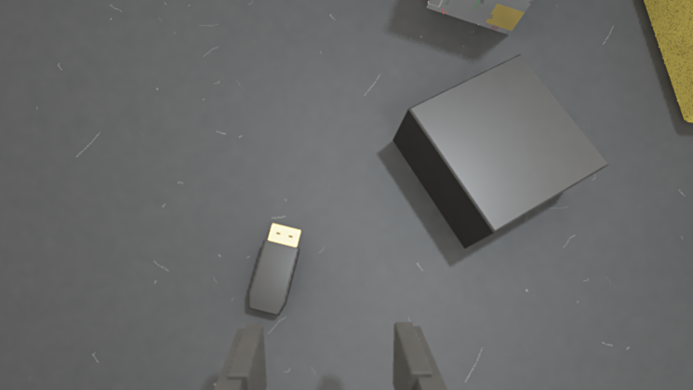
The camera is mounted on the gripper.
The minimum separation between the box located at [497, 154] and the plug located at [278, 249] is 70 mm.
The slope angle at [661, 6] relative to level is 90 deg.
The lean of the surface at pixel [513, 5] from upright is 0 deg.
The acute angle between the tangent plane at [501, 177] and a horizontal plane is 0 deg.
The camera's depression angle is 69 deg.
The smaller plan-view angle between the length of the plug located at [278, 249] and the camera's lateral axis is 78 deg.
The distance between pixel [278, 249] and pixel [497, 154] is 111 mm.
